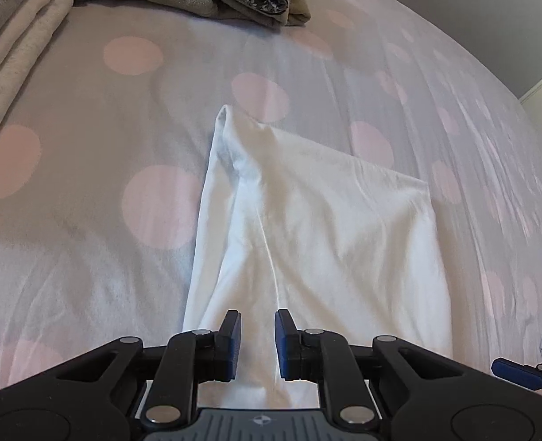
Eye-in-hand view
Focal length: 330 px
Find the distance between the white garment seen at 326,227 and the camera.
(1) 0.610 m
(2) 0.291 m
(2) 0.291 m
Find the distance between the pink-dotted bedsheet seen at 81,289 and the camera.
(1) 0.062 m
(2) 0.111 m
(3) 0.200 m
(3) 0.200 m
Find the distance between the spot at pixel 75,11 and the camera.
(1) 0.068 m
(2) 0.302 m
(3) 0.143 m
(2) 0.302 m
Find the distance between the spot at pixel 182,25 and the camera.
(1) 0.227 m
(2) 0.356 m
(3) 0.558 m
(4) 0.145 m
(2) 0.356 m
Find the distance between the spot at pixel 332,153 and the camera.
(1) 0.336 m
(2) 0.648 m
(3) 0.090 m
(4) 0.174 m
(1) 0.336 m
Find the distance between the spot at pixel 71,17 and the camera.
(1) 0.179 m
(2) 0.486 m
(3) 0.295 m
(3) 0.295 m
